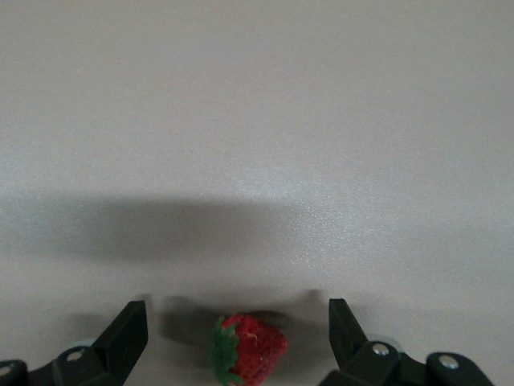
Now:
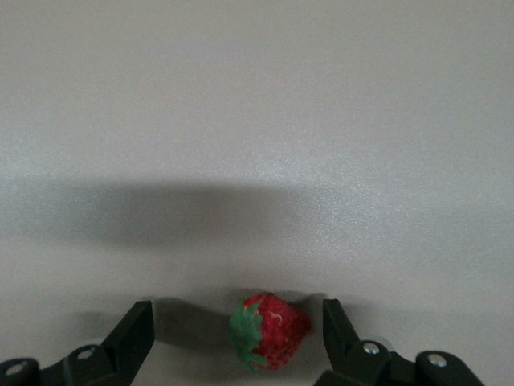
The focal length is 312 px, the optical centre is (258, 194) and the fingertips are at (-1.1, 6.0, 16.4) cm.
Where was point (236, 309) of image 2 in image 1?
[214, 329]
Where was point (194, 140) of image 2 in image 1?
[189, 152]
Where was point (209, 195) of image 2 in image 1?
[199, 210]
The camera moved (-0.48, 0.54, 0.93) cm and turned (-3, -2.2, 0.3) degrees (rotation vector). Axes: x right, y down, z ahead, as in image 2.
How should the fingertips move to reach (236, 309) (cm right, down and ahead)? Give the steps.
Same point in image 1: (214, 329)
Lens distortion: small
Without the rotation = (214, 329) rotated by (3, 2.2, -0.3) degrees = (228, 310)
Shift in x = 228 - 236 = -8 px, too small to triangulate
Depth by eye ≈ 13.7 cm
Right of the camera = (x - centre x) × depth / focal length = (236 - 258) × 13.7 / 312 = -1.0 cm
Down from the camera = (y - centre y) × depth / focal length = (309 - 194) × 13.7 / 312 = 5.0 cm
Offset = (right, down, depth) - fingertips = (-1.0, 5.0, 13.7) - (-1.1, 6.0, 16.4) = (0.1, -1.0, -2.7) cm
Would closing now pinch that exact spot? maybe
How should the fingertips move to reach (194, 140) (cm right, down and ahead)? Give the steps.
Same point in image 1: (189, 152)
Lens distortion: small
Without the rotation = (189, 152) rotated by (3, 2.2, -0.3) degrees = (201, 136)
Shift in x = 201 - 194 = 7 px, too small to triangulate
Depth by eye ≈ 15.5 cm
Right of the camera = (x - centre x) × depth / focal length = (194 - 258) × 15.5 / 312 = -3.2 cm
Down from the camera = (y - centre y) × depth / focal length = (140 - 194) × 15.5 / 312 = -2.7 cm
Offset = (right, down, depth) - fingertips = (-3.2, -2.7, 15.5) - (-1.1, 6.0, 16.4) = (-2.1, -8.7, -0.9) cm
Would closing now pinch that exact spot? no
